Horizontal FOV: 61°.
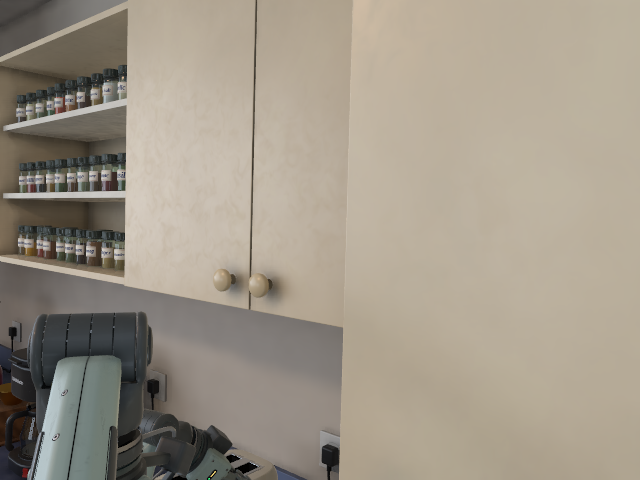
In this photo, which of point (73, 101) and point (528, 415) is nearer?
point (528, 415)

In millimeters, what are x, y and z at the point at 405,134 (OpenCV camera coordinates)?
(64, -79, 410)

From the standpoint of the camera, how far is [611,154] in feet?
1.051

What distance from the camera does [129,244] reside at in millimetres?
1163

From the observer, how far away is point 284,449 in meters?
1.346

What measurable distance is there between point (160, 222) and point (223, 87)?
30.5cm

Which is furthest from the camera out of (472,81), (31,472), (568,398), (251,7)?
(251,7)

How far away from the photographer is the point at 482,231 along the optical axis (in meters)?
0.372

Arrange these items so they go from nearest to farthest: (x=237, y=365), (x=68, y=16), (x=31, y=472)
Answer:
(x=31, y=472) < (x=237, y=365) < (x=68, y=16)

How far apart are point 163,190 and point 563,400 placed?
2.931 ft

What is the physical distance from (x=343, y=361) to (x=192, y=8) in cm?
81.1

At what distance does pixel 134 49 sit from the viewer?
3.741ft

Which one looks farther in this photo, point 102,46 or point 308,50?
point 102,46

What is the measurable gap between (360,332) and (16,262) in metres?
1.476

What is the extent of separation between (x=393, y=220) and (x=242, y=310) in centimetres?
107.2

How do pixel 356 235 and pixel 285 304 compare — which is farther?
pixel 285 304

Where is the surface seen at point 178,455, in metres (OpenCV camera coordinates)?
(-0.108, 0.165, 0.419)

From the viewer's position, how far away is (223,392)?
58.80 inches

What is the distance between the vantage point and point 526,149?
0.352 m

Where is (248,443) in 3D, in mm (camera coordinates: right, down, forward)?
(-187, 532, 1431)

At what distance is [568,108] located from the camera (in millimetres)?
335

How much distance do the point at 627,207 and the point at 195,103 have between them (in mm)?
838

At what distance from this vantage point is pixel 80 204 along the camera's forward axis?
1.908 m
